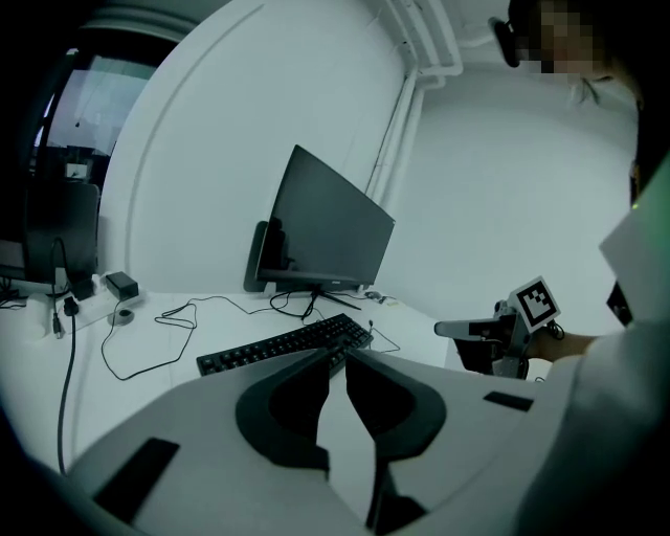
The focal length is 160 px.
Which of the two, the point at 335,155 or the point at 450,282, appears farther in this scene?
the point at 450,282

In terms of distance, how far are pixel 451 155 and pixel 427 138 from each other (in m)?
0.27

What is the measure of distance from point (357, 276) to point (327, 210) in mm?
347

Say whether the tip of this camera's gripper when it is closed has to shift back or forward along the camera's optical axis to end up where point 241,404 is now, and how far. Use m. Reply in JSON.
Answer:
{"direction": "back", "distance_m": 0.067}

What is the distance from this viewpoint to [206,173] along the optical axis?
14.15 inches

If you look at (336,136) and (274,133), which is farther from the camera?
(336,136)

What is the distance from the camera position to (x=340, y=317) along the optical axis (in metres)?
0.51

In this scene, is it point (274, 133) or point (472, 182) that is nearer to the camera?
point (274, 133)

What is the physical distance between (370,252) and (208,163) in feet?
2.31

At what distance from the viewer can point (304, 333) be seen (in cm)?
36.1

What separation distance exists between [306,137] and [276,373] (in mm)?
782

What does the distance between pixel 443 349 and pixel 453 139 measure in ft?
4.84

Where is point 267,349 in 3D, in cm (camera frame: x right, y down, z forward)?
(-13.5, 15.2, 27.1)

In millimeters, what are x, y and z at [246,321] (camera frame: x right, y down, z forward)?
(-238, 136, 370)

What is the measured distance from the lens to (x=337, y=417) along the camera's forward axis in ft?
0.70

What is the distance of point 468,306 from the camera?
855 mm

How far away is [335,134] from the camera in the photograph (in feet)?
2.08

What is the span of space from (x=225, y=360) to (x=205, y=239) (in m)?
0.42

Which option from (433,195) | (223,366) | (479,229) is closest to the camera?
(223,366)

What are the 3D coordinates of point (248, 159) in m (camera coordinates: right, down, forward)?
(-0.304, -0.378, 0.435)

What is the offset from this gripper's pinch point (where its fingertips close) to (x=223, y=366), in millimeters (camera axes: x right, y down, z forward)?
(-187, 99, 84)

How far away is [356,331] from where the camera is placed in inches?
18.28

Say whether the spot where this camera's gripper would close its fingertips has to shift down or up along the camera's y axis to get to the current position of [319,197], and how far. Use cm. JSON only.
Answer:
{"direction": "up", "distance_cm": 26.8}

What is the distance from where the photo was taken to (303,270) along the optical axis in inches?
19.35

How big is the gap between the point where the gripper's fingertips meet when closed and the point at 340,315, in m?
0.43

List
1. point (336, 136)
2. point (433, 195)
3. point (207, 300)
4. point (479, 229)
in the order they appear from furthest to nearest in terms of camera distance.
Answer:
point (433, 195) > point (479, 229) > point (336, 136) > point (207, 300)

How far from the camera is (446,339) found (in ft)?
2.22
